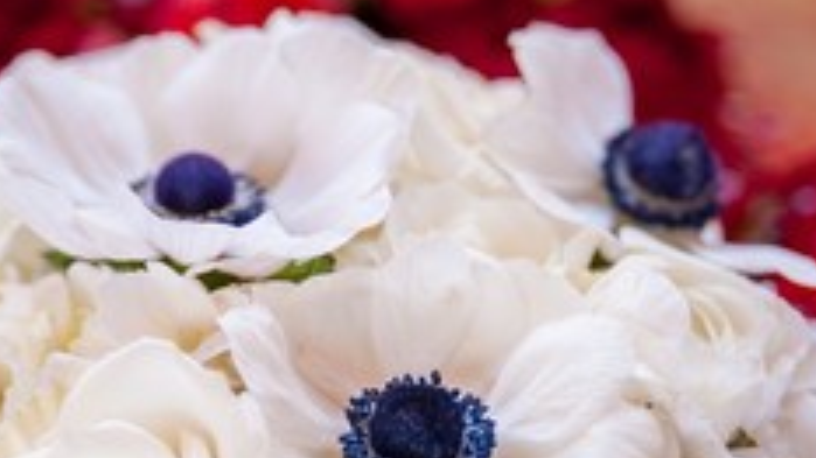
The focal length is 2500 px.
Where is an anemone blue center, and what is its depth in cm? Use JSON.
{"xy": [418, 438], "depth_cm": 39.0}
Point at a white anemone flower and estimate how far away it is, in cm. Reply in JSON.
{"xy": [201, 145], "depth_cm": 45.9}
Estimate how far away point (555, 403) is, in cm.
39.8
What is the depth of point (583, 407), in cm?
39.4
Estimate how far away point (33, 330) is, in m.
0.425
